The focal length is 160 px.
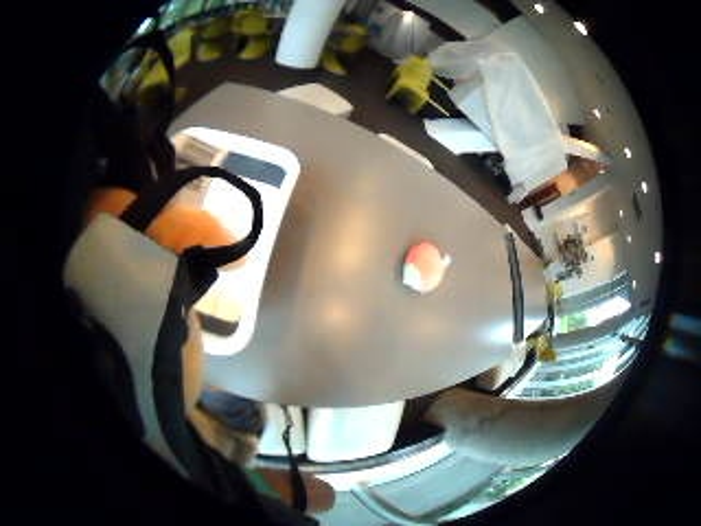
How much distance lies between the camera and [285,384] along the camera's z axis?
277 mm

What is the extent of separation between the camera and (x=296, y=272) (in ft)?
1.132

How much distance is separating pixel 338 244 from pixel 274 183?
199 mm

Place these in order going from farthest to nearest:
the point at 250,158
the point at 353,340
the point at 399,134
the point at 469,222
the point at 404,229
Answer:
the point at 399,134 > the point at 469,222 > the point at 404,229 > the point at 353,340 > the point at 250,158

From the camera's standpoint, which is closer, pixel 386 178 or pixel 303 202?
pixel 303 202

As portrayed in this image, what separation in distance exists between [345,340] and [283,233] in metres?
0.283

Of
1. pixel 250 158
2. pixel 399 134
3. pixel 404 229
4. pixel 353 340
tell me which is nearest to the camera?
pixel 250 158

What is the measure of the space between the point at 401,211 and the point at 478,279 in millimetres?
527

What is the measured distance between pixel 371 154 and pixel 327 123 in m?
0.191

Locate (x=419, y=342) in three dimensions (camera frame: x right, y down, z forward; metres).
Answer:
(0.195, 0.275, 0.448)

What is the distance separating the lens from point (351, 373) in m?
0.346

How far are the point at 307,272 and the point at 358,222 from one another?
189 millimetres

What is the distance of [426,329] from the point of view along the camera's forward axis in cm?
46.8

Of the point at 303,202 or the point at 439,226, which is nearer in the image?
the point at 303,202

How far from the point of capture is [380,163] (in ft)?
1.756

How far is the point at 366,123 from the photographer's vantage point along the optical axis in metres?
2.082

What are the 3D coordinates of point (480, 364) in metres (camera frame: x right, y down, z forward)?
(0.615, 0.551, 0.579)

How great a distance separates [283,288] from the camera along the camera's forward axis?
0.325 m

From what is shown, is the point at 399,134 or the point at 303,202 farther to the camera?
the point at 399,134

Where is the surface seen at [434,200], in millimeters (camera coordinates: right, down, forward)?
(326, -218, 625)

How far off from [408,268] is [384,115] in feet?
10.594

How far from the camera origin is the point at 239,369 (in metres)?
0.242

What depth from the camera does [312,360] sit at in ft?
1.039
